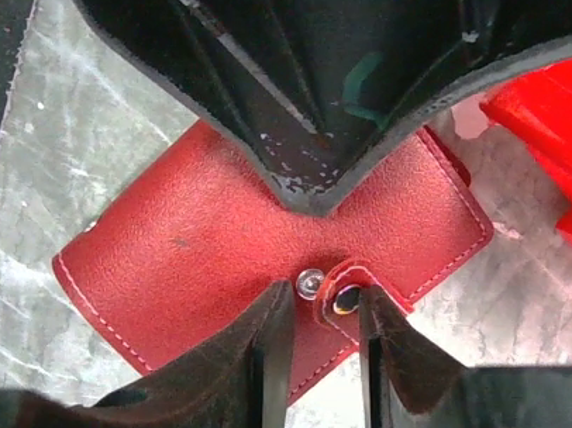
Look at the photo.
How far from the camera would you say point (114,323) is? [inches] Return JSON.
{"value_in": 6.1}
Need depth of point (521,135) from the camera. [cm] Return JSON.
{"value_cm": 13.1}
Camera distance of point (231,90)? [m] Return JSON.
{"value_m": 0.116}
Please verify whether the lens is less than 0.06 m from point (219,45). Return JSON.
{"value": false}
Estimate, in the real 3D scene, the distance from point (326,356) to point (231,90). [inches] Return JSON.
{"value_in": 3.2}
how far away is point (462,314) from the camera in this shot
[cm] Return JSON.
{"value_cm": 18.0}
